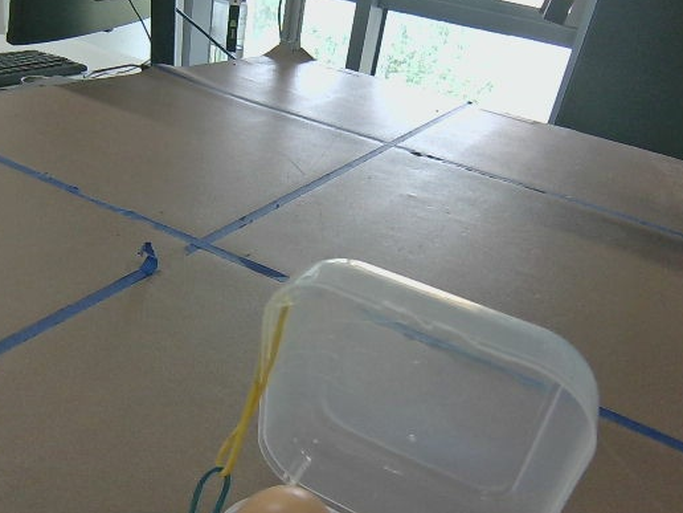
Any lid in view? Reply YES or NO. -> YES
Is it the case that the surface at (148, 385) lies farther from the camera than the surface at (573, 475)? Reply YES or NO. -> YES
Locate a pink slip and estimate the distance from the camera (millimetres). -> not in the image
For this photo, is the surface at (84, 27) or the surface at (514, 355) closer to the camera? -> the surface at (514, 355)
